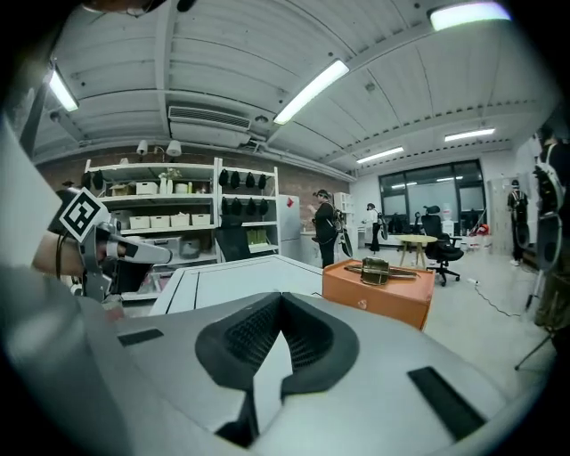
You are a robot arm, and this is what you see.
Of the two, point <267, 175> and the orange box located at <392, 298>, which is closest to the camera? Comparing point <267, 175> with the orange box located at <392, 298>, the nearer to the camera is the orange box located at <392, 298>.
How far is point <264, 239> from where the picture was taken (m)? Point <264, 239> sits 2.40m from the camera.
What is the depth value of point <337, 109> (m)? The camera sees point <337, 109> at a depth of 1.78m.
